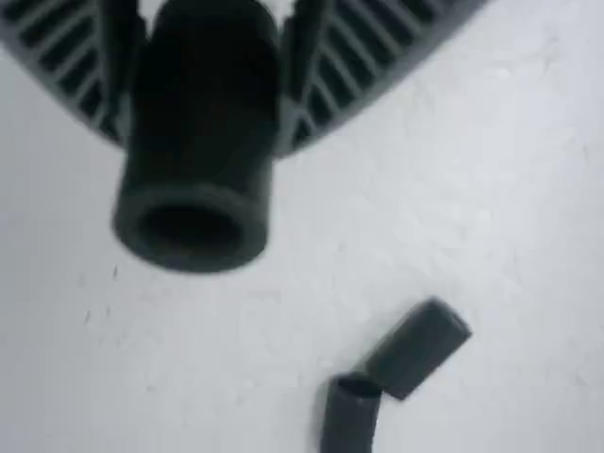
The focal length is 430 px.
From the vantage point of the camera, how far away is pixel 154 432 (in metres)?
0.254

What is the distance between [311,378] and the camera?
9.71 inches

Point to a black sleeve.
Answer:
[196, 160]

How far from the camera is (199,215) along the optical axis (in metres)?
0.065

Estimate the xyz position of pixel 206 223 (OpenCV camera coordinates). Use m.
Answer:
(-0.014, 0.001, 0.065)

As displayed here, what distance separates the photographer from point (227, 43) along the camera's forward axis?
0.063 m

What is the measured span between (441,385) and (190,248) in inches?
8.31

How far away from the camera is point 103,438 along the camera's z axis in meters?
0.259

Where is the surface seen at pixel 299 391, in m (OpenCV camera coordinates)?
(0.002, 0.098, 0.246)

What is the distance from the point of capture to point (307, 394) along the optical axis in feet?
0.802

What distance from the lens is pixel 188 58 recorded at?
0.200 feet

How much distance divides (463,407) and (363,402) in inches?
2.10

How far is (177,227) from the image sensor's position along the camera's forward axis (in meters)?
0.064
